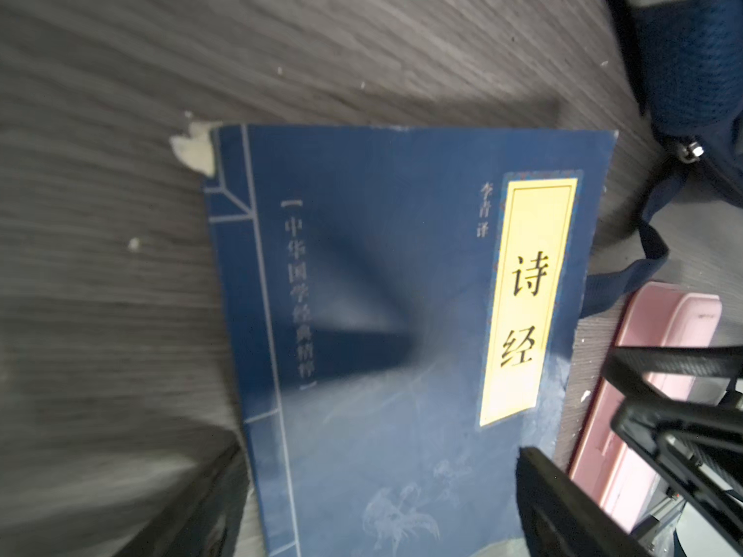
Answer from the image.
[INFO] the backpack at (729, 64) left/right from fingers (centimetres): right 12.3
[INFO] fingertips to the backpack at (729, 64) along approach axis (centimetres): 7.0
